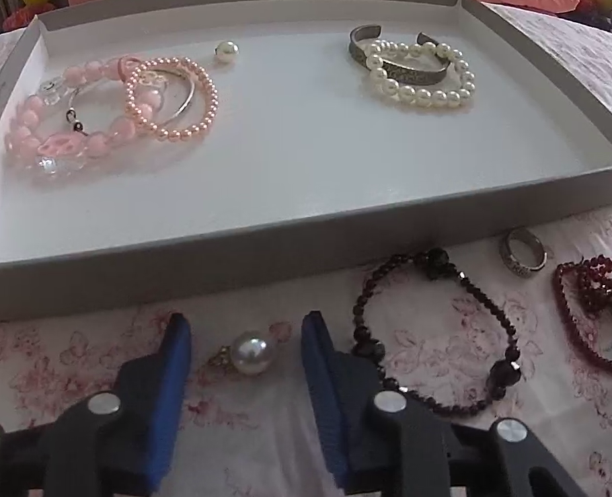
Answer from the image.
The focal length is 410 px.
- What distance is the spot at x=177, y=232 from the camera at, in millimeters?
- Roughly 148 mm
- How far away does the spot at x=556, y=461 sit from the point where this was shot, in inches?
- Roughly 2.5 in
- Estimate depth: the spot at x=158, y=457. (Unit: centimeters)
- Roughly 6.7 cm
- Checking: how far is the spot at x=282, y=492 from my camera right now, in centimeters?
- Roughly 10.2 cm
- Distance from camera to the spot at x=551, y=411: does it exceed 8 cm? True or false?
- True
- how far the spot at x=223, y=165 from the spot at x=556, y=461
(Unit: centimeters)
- Roughly 15.8 cm
